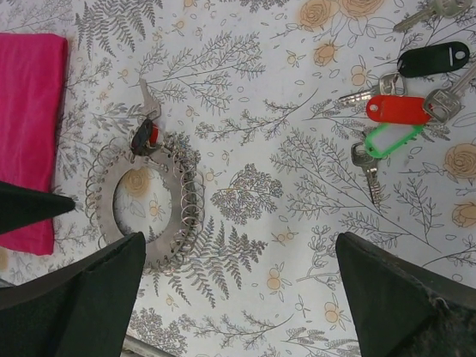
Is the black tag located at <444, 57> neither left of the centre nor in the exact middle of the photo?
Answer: Yes
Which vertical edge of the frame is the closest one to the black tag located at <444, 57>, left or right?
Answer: Right
